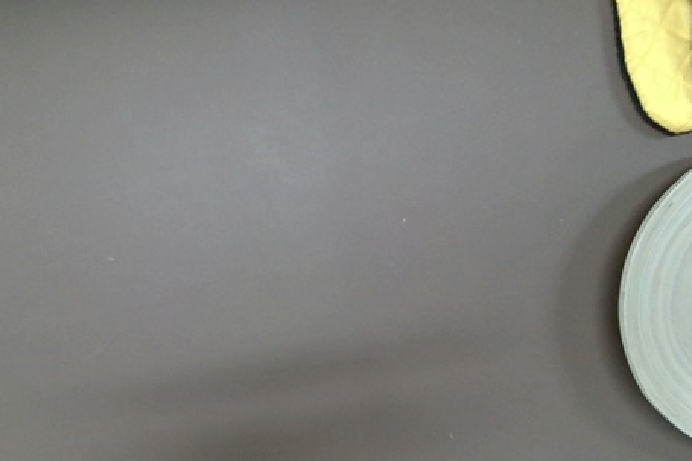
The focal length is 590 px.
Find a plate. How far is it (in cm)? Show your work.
Location: (680, 297)
Endpoints: (681, 178), (681, 428)
Size in the image = 428 - 178 = 250 px
True size ~ 22.9 cm
Distance from the camera = focal length * true size / size in the image = 590 * 22.9 / 250 = 54.0 cm
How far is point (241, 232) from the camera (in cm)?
55.8
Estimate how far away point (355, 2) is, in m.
0.53
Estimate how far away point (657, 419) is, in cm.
56.6
